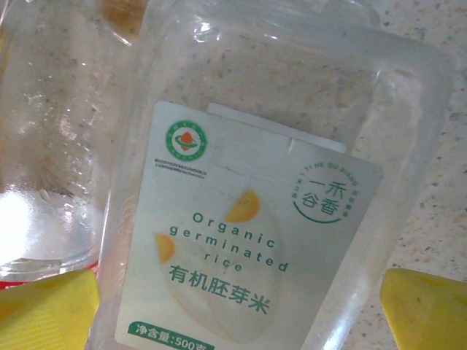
Centering the claw on the white label located at (248, 219) means moving it 0.3 centimetres to the right and 2.6 centimetres up.
